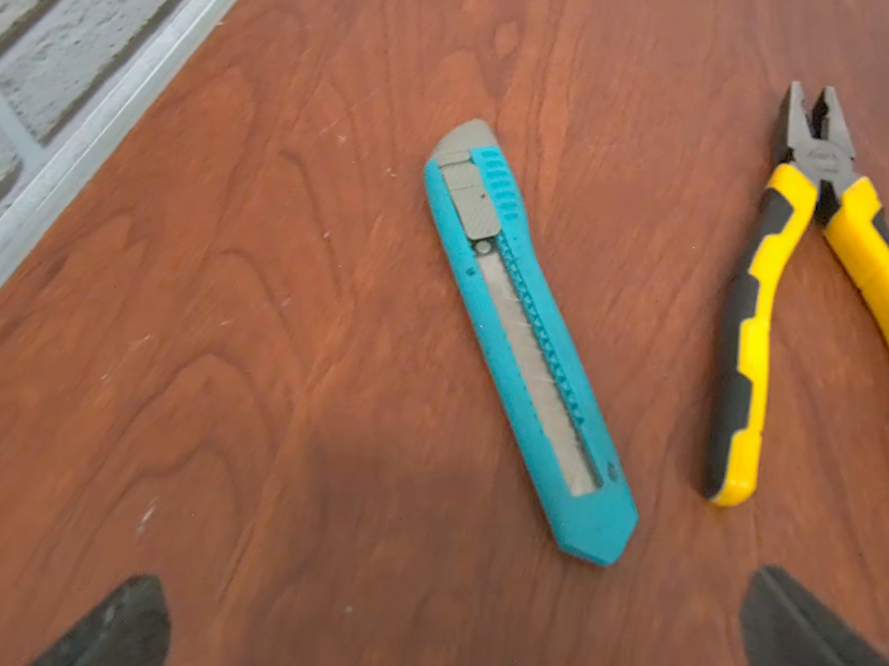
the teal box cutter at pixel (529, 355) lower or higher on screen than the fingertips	Higher.
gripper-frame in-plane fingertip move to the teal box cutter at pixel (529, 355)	2.2 centimeters to the right; 2.8 centimeters down.
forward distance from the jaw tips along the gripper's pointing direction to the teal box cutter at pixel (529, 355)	9.6 centimeters.
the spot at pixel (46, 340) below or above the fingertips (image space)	Above.
